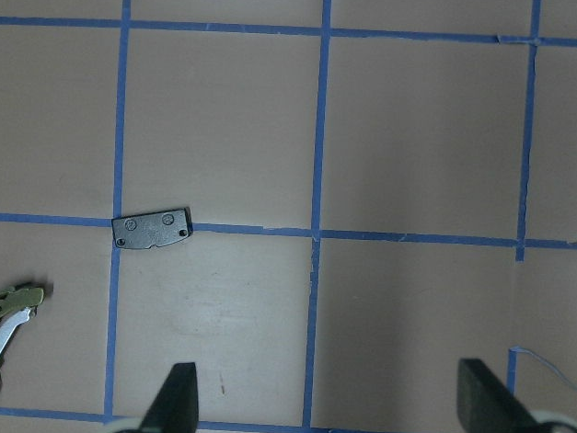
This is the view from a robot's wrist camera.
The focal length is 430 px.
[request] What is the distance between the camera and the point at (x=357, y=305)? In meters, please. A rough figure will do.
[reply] 0.51 meters
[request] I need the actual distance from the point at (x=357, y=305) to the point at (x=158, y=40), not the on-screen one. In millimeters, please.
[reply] 396 millimeters
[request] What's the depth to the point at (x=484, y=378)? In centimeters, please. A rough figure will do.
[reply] 13 centimeters
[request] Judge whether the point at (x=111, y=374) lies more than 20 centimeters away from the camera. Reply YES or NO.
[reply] YES
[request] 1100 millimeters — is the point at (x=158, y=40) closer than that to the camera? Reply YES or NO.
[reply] YES
